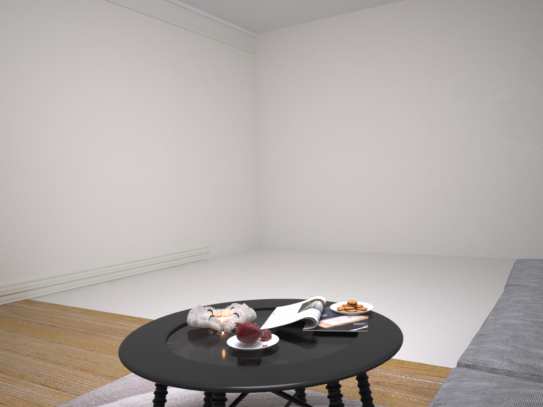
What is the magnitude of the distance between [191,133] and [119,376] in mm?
4107

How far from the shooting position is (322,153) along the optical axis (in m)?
6.84

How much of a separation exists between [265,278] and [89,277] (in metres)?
1.74

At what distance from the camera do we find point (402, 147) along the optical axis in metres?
6.21

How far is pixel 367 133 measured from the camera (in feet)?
21.2

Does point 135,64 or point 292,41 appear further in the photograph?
point 292,41

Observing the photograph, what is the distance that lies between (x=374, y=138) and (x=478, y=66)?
1.51 m

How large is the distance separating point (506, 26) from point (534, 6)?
0.33 m

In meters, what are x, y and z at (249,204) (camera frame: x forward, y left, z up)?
(7.23, 0.32, -0.02)

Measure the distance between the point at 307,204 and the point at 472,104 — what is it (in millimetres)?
2567

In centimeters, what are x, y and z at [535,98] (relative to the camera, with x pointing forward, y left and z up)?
(535, -294, 117)

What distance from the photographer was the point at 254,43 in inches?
290

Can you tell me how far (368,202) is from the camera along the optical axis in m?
6.50

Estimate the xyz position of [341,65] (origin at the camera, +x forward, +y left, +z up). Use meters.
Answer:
(6.61, -0.95, 1.87)

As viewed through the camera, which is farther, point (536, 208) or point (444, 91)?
point (444, 91)

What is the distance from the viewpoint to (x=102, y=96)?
5.09m

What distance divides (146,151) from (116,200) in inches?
27.5

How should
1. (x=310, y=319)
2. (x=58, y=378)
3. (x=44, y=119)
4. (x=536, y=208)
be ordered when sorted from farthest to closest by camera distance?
(x=536, y=208)
(x=44, y=119)
(x=58, y=378)
(x=310, y=319)

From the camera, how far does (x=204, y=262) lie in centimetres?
614

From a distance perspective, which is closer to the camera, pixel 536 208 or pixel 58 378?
pixel 58 378

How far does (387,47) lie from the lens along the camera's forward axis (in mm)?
6246

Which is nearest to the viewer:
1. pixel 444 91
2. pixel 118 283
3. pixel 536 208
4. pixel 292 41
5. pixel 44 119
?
pixel 44 119

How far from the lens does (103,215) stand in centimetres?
510
